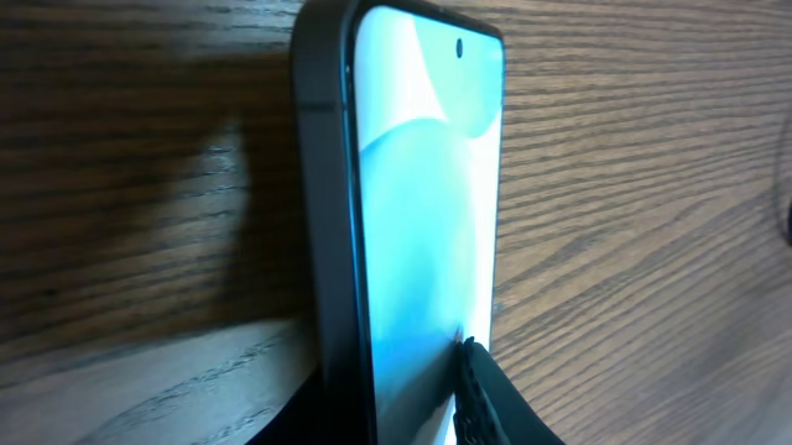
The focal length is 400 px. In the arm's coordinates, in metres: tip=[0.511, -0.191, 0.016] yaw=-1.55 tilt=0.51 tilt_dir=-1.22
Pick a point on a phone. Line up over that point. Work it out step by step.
Phone: at (400, 62)
Where the gripper would land: (393, 365)
Offset right in the picture: about -0.008 m
Offset up in the picture: about 0.066 m
Picture right, in the arm's axes = (cos(yaw), sin(yaw)) = (cos(-1.55), sin(-1.55)) = (0.021, -1.000)
Picture up, in the arm's axes = (-sin(yaw), cos(yaw)) = (1.000, 0.021)
Move = offset right * picture right + offset up * picture up = -0.008 * (0.021, -1.000) + 0.066 * (1.000, 0.021) = (0.066, 0.009) m
New position = tip + move = (0.511, -0.191) + (0.066, 0.009) = (0.577, -0.182) m
Distance to move = sqrt(0.066^2 + 0.009^2) = 0.067 m
Lined up before moving (within 0.02 m)? 0.067 >= 0.02, so no
